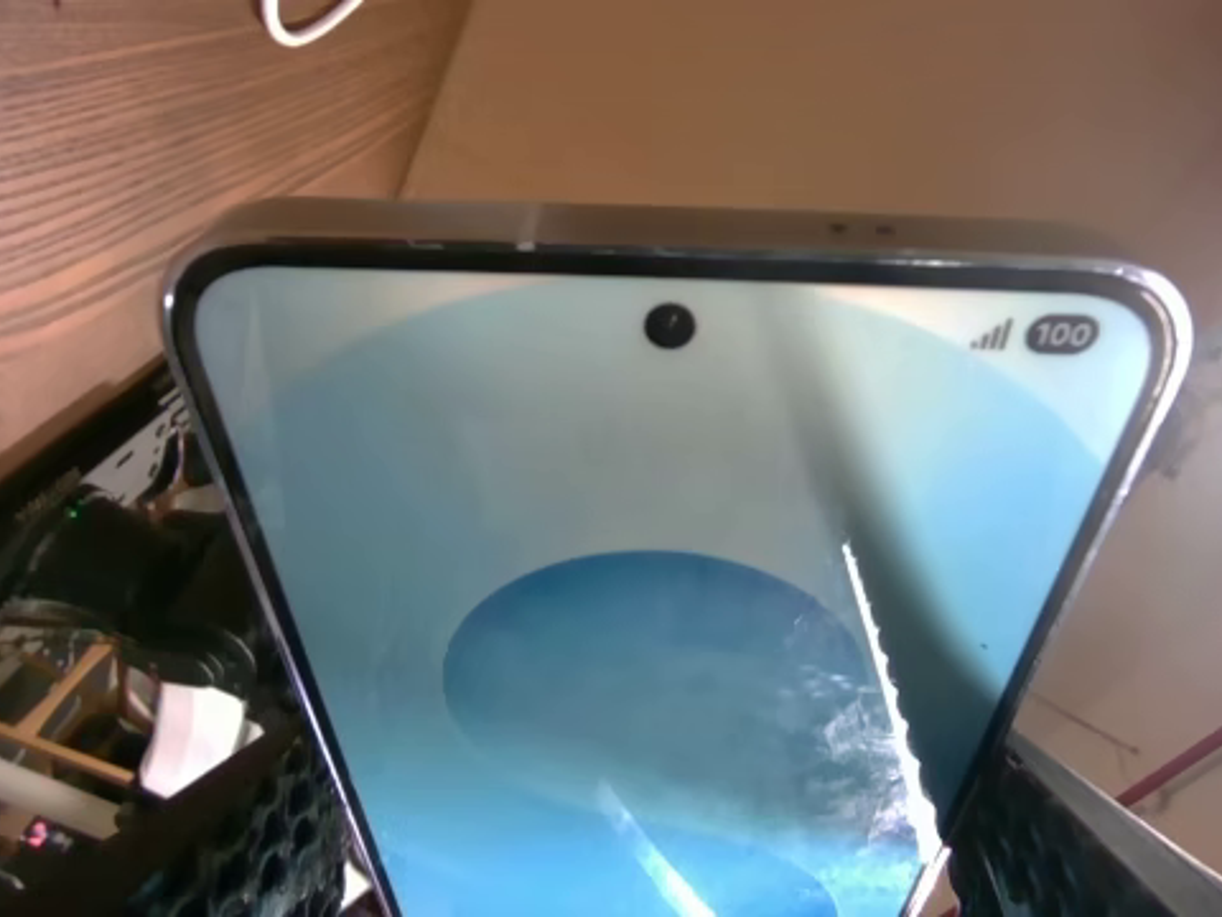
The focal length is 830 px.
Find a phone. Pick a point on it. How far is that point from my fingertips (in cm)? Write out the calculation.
Where the fingertips would meet: at (644, 752), depth ≈ 9.5 cm
Phone: at (670, 467), depth ≈ 6.4 cm
Ahead = object depth - fingertip depth = 6.4 - 9.5 = -3.1 cm
Right of the fingertips ≈ 0.2 cm
Down from the fingertips ≈ -3.3 cm
Straight-line distance = √(ahead² + right² + down²) = √((-3.1)² + 0.2² + (-3.3)²) = 4.5 cm
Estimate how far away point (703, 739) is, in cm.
8.1
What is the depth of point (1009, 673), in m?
0.076
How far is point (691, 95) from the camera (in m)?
0.763
